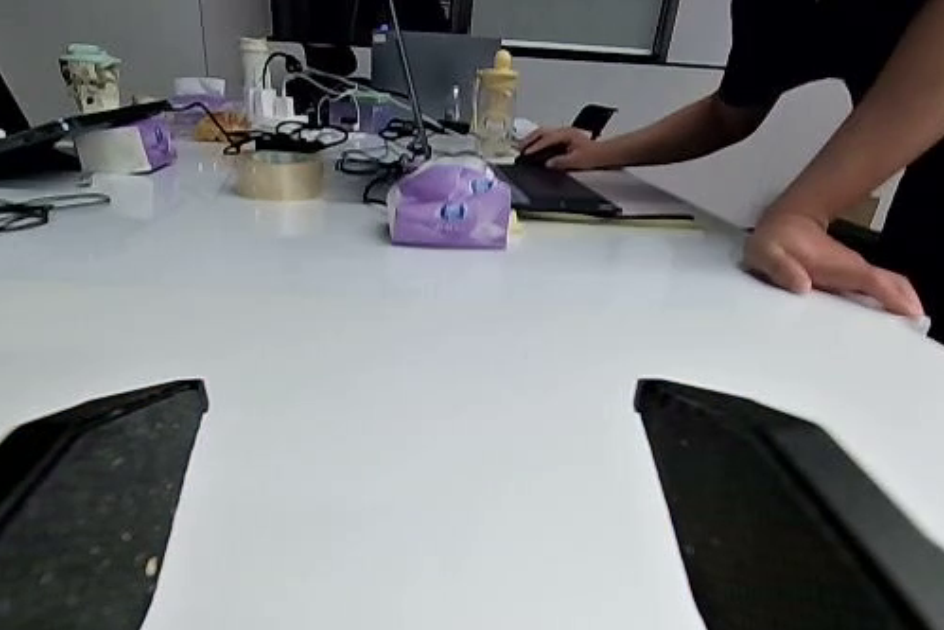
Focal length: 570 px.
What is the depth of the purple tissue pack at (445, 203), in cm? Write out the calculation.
Real size ≈ 11.9 cm
Edges: (388, 203), (509, 203)
Size in the image = 509 − 388 = 121 px
Distance = focal length × real size / size in the image = 570 × 11.9 / 121 = 56.1 cm
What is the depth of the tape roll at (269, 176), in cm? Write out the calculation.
Real size ≈ 10.0 cm
Edges: (239, 176), (322, 176)
Size in the image = 322 − 239 = 83 px
Distance = focal length × real size / size in the image = 570 × 10.0 / 83 = 68.7 cm
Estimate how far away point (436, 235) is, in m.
0.56
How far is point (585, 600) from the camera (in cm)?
20.0
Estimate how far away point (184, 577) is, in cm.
19.8
